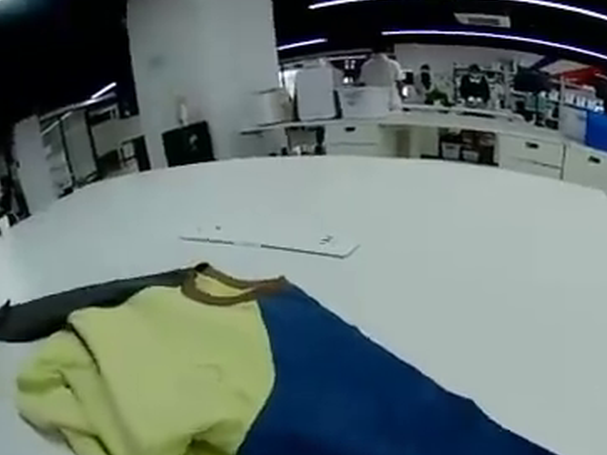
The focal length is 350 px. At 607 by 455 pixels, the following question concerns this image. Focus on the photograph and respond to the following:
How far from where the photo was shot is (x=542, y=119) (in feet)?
13.247

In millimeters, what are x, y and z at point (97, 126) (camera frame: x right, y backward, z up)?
(-3295, -4936, 1862)

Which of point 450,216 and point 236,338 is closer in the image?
point 236,338

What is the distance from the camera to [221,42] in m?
2.632

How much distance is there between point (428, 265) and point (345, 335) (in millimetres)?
150

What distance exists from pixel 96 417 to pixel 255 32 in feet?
11.094

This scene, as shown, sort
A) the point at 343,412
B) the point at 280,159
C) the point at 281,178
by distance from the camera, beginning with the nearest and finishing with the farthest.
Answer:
the point at 343,412 → the point at 281,178 → the point at 280,159

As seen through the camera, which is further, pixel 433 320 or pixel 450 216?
pixel 450 216

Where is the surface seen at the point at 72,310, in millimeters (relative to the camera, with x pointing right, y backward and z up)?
(-303, -383, -85)

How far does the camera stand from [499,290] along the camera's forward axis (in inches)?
12.19

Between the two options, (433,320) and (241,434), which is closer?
(241,434)

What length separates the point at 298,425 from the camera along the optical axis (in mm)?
192

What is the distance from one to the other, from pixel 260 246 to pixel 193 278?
10.5 centimetres

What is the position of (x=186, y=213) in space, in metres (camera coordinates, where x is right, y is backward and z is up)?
(-0.235, -0.691, 0.037)

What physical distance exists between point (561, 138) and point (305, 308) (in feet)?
7.550

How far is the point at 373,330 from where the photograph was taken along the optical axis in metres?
0.280

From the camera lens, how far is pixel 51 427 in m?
0.211

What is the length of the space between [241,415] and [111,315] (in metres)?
0.236

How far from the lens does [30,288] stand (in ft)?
1.694

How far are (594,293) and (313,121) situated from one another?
229.0 centimetres

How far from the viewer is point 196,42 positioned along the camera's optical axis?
2509 millimetres

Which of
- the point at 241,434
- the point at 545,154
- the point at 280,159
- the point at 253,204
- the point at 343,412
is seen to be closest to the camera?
the point at 241,434

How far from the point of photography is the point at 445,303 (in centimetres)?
30.2
